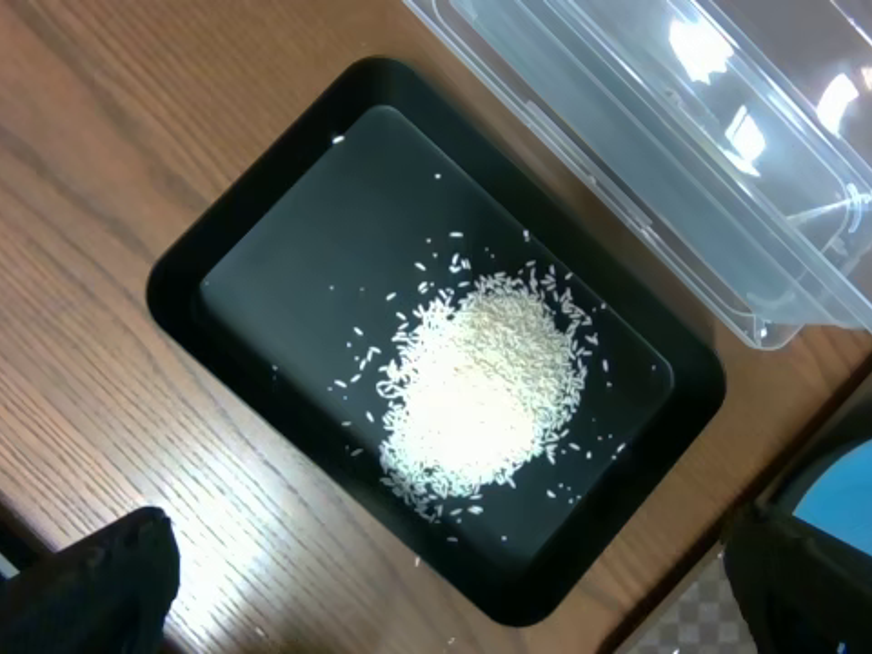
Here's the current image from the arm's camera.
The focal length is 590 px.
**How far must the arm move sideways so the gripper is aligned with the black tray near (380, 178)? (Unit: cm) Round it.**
4 cm to the left, more or less.

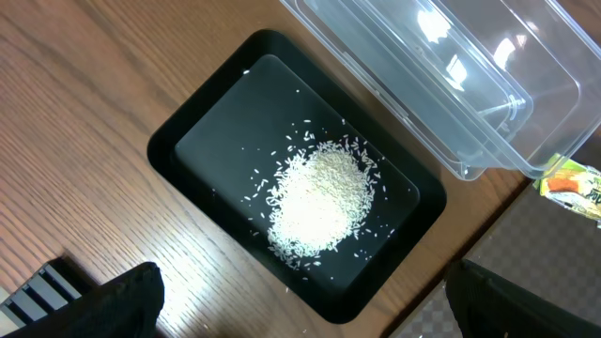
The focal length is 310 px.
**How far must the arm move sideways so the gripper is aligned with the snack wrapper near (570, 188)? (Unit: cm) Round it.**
32 cm to the right, more or less.

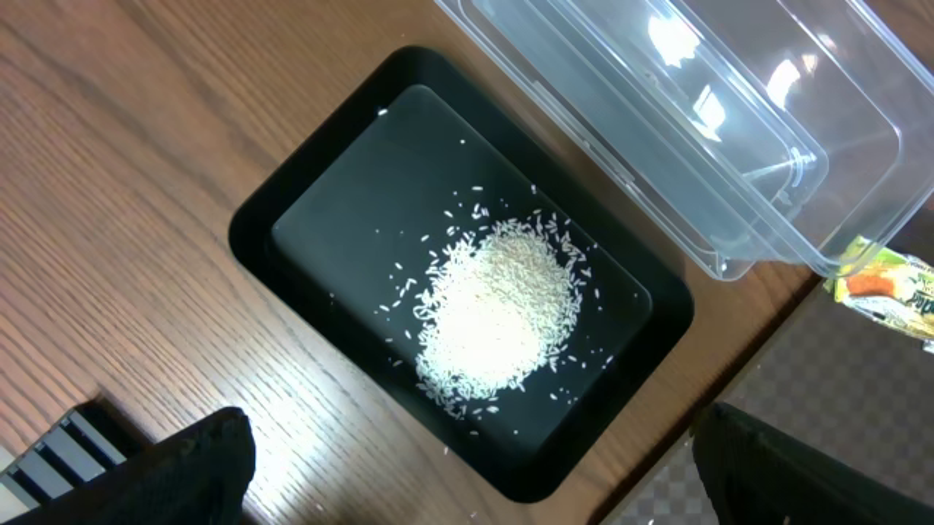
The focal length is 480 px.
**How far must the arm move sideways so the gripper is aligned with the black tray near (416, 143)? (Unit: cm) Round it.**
4 cm to the left, more or less.

